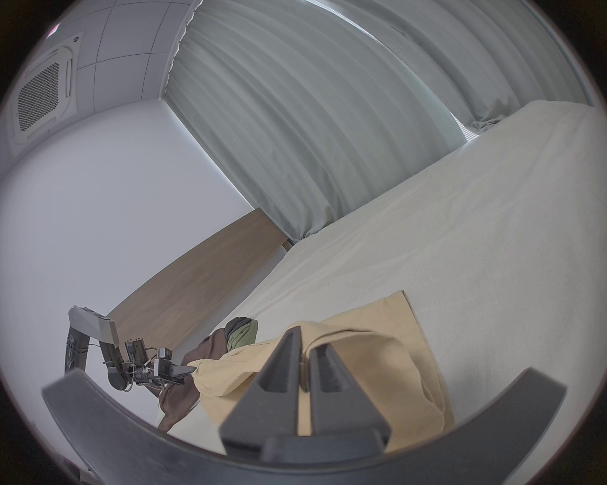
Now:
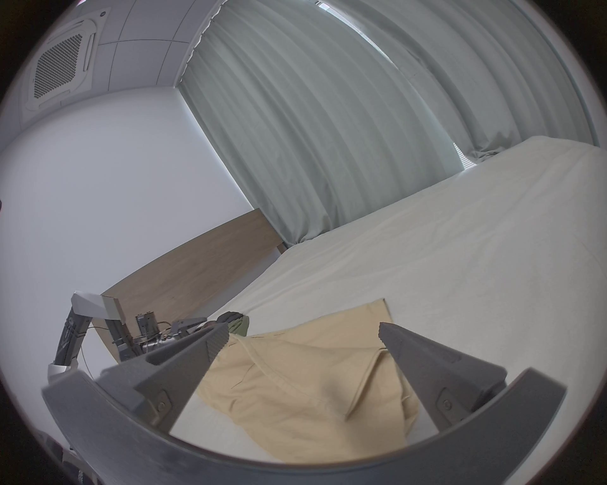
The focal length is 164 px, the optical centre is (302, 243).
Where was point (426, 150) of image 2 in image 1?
[425, 125]
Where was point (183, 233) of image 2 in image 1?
[185, 242]
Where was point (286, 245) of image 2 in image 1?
[292, 242]
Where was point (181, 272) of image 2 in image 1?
[187, 281]
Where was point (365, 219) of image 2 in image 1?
[370, 205]
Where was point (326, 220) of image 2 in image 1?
[329, 211]
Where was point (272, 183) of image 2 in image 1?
[269, 180]
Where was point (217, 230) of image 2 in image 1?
[219, 234]
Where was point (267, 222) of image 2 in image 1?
[269, 221]
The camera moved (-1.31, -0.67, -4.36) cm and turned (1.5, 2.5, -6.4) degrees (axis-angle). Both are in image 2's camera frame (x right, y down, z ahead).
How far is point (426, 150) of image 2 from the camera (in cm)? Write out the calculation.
Same point in image 1: (425, 125)
Lens distortion: too large to triangulate
Depth ~ 67.6 cm
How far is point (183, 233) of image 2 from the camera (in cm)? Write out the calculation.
Same point in image 1: (185, 242)
Lens distortion: too large to triangulate
Depth ~ 101.1 cm
